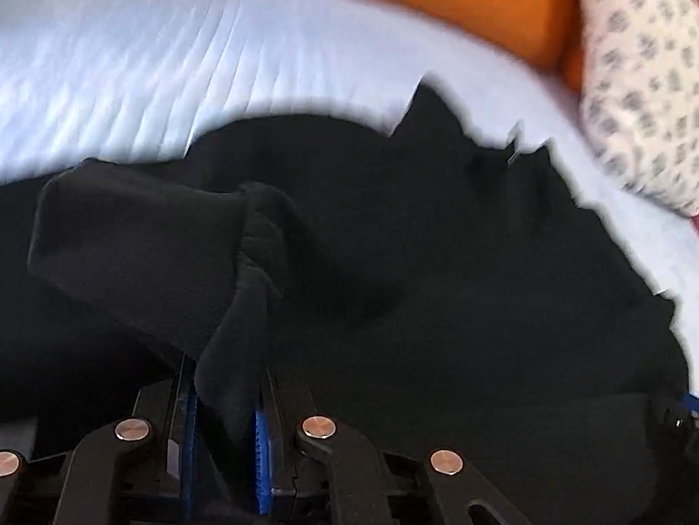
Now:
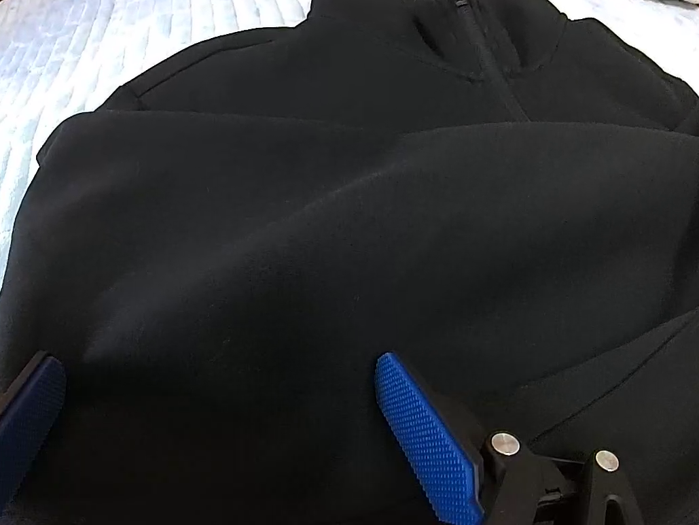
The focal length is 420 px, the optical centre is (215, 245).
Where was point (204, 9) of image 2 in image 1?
[305, 68]
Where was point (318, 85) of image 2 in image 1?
[397, 186]
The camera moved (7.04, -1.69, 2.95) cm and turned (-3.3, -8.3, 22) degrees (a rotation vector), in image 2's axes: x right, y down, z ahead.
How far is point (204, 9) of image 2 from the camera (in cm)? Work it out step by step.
Same point in image 1: (305, 68)
Lens distortion: too large to triangulate
Depth by eye ≈ 30.7 cm
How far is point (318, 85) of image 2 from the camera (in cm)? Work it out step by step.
Same point in image 1: (397, 186)
Lens distortion: too large to triangulate
Depth by eye ≈ 18.9 cm
